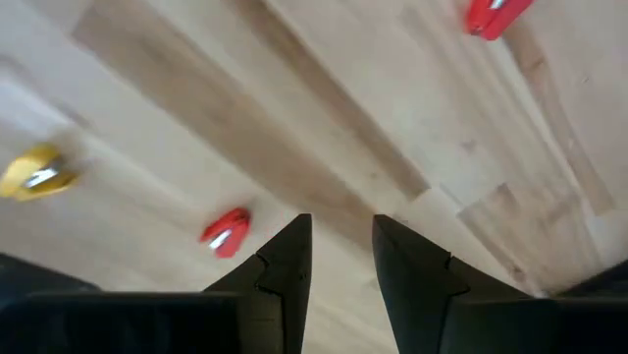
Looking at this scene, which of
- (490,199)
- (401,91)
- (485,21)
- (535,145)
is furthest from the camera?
(490,199)

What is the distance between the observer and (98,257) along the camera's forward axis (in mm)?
246

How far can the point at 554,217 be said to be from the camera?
269 millimetres

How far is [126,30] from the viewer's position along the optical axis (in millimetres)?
168

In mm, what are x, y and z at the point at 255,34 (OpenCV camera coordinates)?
(-33, -80, 175)

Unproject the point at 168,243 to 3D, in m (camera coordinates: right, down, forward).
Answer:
(-0.114, 0.049, 0.245)

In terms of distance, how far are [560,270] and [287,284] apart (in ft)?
1.15

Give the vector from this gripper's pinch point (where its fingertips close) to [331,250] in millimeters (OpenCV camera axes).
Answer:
(2, 39, 155)

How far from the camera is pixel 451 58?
0.627 ft

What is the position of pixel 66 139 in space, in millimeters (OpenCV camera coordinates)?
(-155, -25, 195)

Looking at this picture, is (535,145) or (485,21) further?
(535,145)

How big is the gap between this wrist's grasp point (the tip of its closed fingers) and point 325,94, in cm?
11.2

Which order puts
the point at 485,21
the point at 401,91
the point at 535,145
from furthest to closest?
the point at 535,145 → the point at 401,91 → the point at 485,21

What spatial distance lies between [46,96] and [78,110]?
1.7 centimetres

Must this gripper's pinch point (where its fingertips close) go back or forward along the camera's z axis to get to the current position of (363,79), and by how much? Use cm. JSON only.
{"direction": "forward", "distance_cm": 8.3}

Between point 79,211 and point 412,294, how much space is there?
0.791ft

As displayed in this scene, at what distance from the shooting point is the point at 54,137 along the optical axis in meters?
0.19

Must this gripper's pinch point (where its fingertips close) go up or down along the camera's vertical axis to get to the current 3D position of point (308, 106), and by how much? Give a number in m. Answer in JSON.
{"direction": "up", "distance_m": 0.065}

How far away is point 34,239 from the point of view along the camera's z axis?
23.1 cm

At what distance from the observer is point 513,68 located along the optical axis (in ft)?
0.65

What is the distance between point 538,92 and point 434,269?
0.20m

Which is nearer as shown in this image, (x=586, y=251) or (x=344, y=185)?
(x=344, y=185)

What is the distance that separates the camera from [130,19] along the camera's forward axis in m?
0.17

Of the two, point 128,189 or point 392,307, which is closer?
point 392,307

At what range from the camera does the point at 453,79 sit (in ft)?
0.65

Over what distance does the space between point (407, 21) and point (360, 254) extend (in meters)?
0.18

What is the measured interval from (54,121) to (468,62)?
253 millimetres
